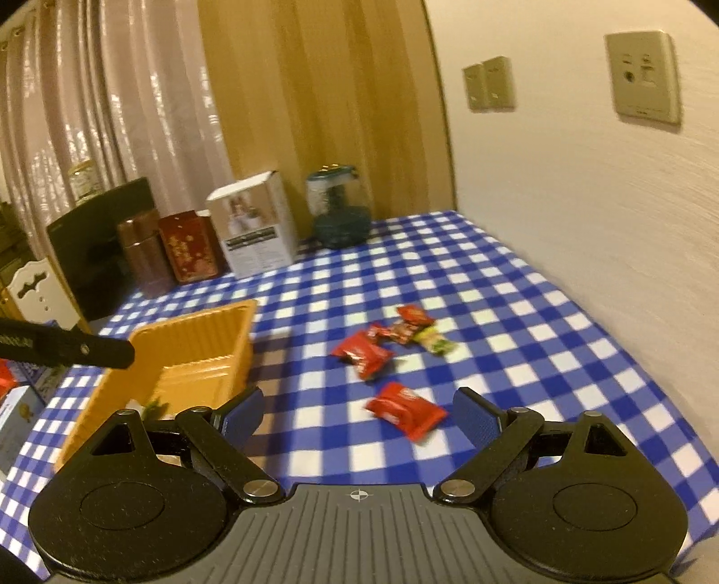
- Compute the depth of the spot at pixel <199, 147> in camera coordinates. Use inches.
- approximately 54.2 inches
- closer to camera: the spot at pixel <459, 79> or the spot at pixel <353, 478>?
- the spot at pixel <353, 478>
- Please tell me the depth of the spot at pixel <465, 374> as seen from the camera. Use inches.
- approximately 13.0 inches
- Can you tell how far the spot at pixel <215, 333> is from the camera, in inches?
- approximately 17.0 inches
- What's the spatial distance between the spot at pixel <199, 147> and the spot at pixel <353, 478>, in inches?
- approximately 65.1 inches
